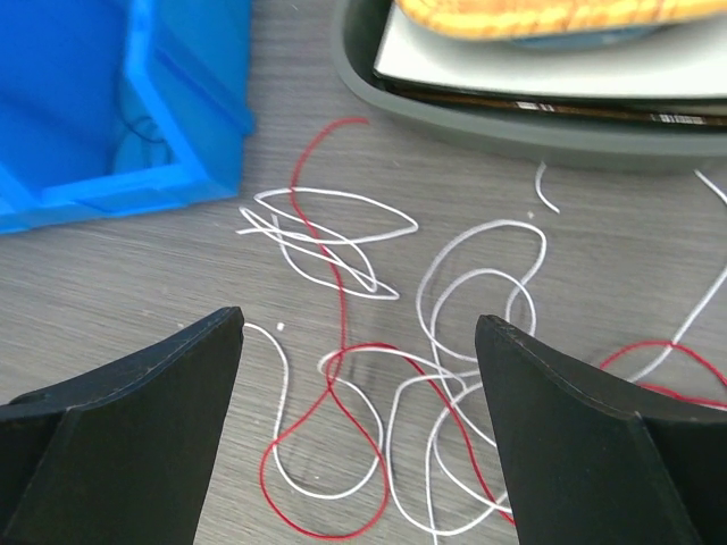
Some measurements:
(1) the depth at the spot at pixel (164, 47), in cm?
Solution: Roughly 24.2 cm.
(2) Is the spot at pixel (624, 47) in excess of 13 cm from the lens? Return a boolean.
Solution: True
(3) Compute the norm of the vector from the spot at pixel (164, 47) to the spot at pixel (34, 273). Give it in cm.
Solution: Just about 24.9 cm.
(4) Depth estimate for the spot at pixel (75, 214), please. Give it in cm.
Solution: The camera is 32.6 cm from the spot at pixel (75, 214).
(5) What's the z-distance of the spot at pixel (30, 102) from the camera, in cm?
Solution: Estimated at 30.9 cm.
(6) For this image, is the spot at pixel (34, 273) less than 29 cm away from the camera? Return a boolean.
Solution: False
